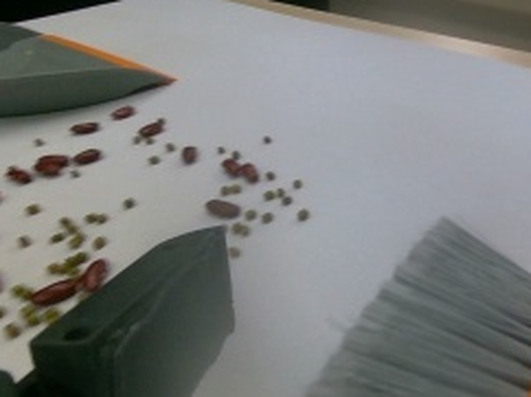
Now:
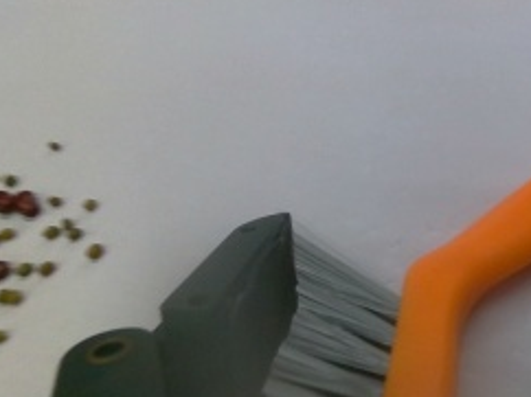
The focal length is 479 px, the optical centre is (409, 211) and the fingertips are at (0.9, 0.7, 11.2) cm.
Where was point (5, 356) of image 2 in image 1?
[238, 266]
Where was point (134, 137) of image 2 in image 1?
[328, 146]
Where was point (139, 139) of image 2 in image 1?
[331, 148]
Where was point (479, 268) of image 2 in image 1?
out of view
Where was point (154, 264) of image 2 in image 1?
[347, 232]
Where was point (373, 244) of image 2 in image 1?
[519, 256]
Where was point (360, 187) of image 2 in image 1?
[507, 217]
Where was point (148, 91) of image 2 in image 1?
[336, 118]
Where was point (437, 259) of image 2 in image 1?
out of view
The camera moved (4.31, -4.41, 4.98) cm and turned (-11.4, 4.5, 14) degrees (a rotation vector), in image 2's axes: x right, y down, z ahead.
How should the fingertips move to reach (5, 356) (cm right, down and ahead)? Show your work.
Same point in image 1: (238, 266)
Lens distortion: small
With the camera's turn undone = (238, 266) rotated by (11.4, -4.5, -14) degrees = (204, 217)
Shift in x = 204 - 5 = 199 px
Pixels from centre = 204 - 409 = -205 px
Depth = (focal length × move right - pixels from centre × move ahead) / shift = (479 × 4.31 - (-205) × 4.98) / 199 = (2064.49 - (-1020.9)) / 199 = 3085.39 / 199 = 15.5 cm
Right of the camera = (x - centre x) × depth / focal length = (5 - 409) × 15.5 / 479 = -13.1 cm
Down from the camera = (y - centre y) × depth / focal length = (356 - 211) × 15.5 / 479 = 4.7 cm
Offset = (right, down, depth) - fingertips = (-13.1, 4.7, 15.5) - (0.9, 0.7, 11.2) = (-14.0, 4.0, 4.3) cm
Would the fingertips close on that exact spot? no
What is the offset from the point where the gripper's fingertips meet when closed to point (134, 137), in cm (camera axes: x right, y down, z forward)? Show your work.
Same point in image 1: (328, 146)
Lens distortion: small
With the camera's turn undone = (328, 146) rotated by (11.4, -4.5, -14) degrees = (258, 72)
Shift in x = 258 - 134 = 124 px
Pixels from centre = 258 - 409 = -151 px
Depth = (focal length × move right - pixels from centre × move ahead) / shift = (479 × 4.31 - (-151) × 4.98) / 124 = (2064.49 - (-751.98)) / 124 = 2816.47 / 124 = 22.7 cm
Right of the camera = (x - centre x) × depth / focal length = (134 - 409) × 22.7 / 479 = -13.0 cm
Down from the camera = (y - centre y) × depth / focal length = (137 - 211) × 22.7 / 479 = -3.5 cm
Offset = (right, down, depth) - fingertips = (-13.0, -3.5, 22.7) - (0.9, 0.7, 11.2) = (-13.9, -4.2, 11.5) cm
Would the fingertips close on that exact spot? no
